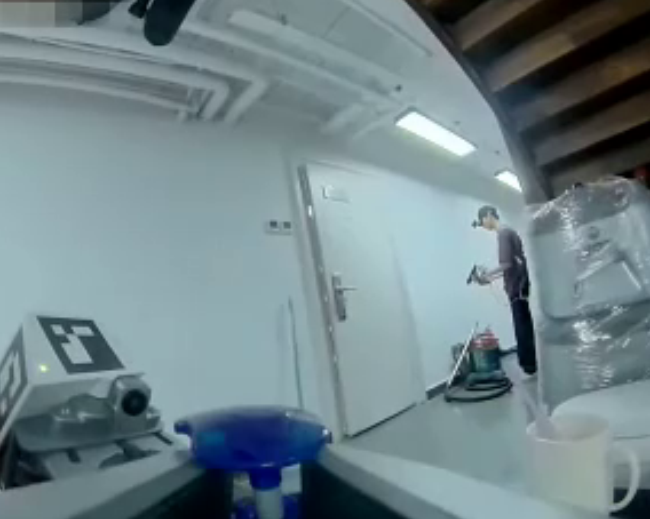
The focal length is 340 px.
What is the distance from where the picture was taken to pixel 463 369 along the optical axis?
312.7 centimetres

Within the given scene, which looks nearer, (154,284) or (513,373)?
(154,284)

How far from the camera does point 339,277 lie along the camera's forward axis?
2447mm

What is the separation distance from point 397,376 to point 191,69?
2.537 metres

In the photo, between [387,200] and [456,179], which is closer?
[387,200]

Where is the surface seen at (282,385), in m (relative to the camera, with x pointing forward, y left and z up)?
(1.982, 0.242, -0.754)

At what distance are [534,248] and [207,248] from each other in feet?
5.297

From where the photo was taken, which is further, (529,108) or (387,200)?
(387,200)

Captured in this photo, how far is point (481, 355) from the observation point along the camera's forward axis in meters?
3.066

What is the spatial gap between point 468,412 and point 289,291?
150.7cm

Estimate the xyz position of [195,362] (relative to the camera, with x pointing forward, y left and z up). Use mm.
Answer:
(1703, 679, -549)

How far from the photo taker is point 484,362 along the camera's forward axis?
3031mm

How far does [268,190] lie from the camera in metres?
2.313

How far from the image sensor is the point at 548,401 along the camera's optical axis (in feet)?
3.701

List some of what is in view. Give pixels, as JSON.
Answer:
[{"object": "blue pump", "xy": [257, 442]}]

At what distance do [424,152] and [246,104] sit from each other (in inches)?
91.97

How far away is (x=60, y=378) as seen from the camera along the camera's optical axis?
0.151 m

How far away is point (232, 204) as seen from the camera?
210.0cm
